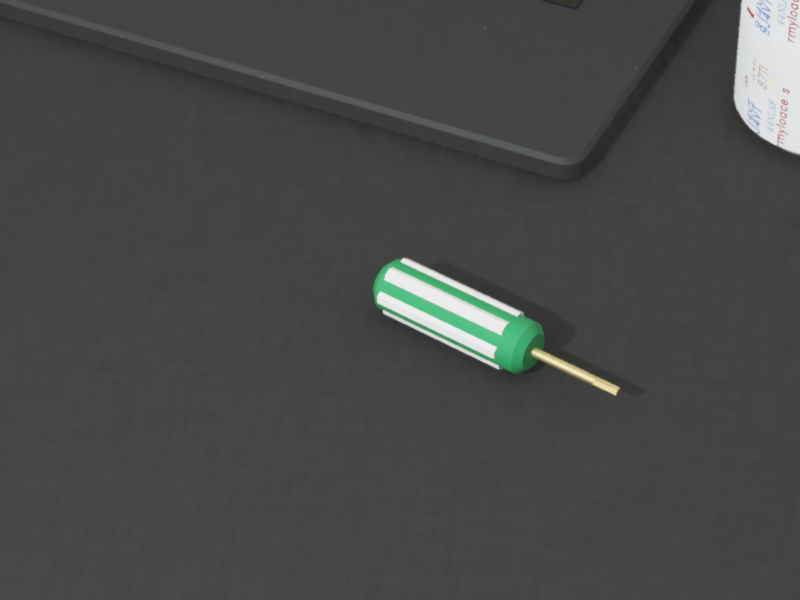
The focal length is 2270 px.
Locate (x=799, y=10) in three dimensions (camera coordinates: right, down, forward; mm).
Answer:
(156, -113, 888)

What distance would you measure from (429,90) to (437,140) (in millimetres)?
25

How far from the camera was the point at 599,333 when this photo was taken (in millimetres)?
867

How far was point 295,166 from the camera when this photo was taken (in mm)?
946

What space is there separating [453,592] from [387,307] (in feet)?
0.439

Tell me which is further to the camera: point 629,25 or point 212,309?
point 629,25

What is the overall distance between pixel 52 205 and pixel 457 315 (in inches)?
7.47

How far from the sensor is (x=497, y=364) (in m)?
0.847

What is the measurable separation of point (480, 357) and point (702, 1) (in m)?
0.250

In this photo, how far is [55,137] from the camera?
0.966m

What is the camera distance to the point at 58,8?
3.328ft

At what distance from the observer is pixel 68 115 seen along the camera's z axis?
3.204 ft

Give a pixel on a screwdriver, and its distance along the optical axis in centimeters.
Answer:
(467, 320), 84.6 centimeters

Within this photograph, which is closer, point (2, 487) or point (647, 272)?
point (2, 487)

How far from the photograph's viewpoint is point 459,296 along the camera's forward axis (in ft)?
2.797

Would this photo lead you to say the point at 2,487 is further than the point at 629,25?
No

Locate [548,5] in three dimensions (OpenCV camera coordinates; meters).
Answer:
(0.066, -0.130, 1.004)

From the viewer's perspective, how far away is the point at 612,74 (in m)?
0.966
